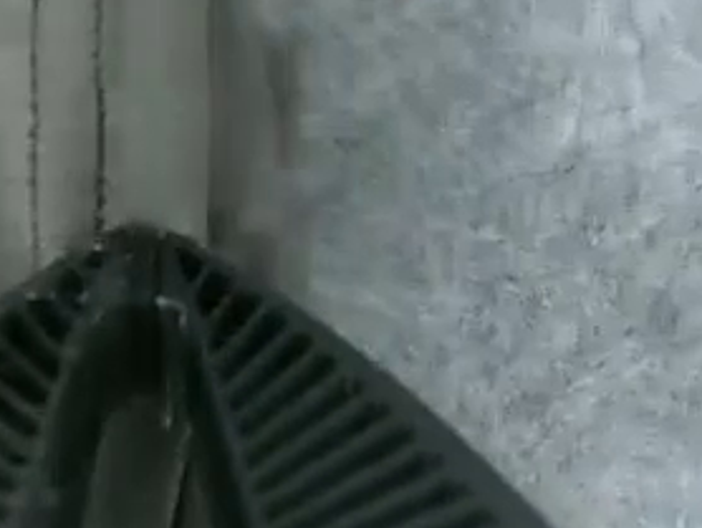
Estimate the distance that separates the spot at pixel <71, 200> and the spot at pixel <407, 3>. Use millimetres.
roughly 60 millimetres

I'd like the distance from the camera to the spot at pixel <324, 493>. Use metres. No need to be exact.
0.10 metres, roughly.

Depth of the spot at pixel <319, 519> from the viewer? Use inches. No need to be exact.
Maybe 4 inches.

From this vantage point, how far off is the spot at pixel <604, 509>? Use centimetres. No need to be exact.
About 20 centimetres.

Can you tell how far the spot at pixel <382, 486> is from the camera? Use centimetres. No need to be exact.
Depth: 10 centimetres.

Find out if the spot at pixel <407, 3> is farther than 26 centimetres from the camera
no

